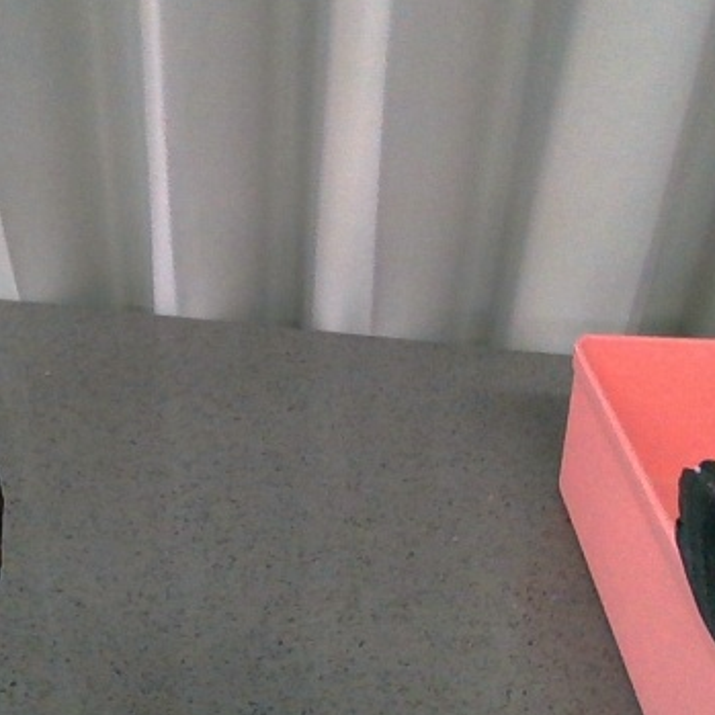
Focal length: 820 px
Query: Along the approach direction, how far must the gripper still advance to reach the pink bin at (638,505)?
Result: Along the tool axis, the pink bin at (638,505) sits beyond the tool tip by 20.5cm.
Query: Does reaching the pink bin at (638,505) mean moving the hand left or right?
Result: Relative to my fingers, the pink bin at (638,505) is on my right.
